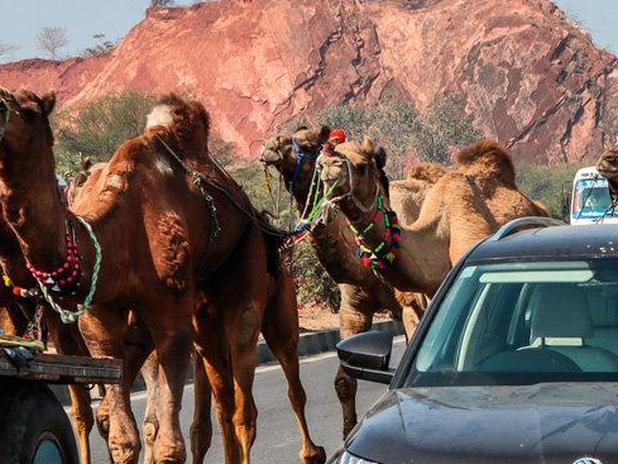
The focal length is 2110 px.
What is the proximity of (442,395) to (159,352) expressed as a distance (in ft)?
15.3

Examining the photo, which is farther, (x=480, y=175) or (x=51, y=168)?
(x=480, y=175)

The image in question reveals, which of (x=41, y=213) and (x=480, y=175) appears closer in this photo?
(x=41, y=213)

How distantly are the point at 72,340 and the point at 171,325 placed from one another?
0.87m

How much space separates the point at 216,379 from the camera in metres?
13.0

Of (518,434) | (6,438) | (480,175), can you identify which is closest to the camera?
(518,434)

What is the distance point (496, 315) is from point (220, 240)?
174 inches

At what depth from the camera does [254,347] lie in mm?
12985

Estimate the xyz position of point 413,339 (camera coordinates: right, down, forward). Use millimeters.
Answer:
(406, 416, 8159)

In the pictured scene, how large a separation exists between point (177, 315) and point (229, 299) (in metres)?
0.89

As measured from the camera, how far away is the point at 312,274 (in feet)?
141

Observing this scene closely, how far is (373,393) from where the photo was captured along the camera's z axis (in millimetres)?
21342

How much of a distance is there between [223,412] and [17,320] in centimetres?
131

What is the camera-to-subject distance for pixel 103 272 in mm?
11479

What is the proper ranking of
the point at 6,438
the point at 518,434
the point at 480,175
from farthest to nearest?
the point at 480,175
the point at 6,438
the point at 518,434

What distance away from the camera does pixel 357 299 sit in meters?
16.3

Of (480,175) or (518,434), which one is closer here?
(518,434)

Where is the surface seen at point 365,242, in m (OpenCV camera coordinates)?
(0.41, 0.07, 15.25)

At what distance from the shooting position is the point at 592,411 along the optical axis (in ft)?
23.4

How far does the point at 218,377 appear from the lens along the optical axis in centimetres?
1295

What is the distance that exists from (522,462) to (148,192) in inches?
225

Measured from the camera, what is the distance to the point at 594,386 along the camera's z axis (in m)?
7.62

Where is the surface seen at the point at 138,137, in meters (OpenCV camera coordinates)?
(-0.99, -0.55, 12.40)
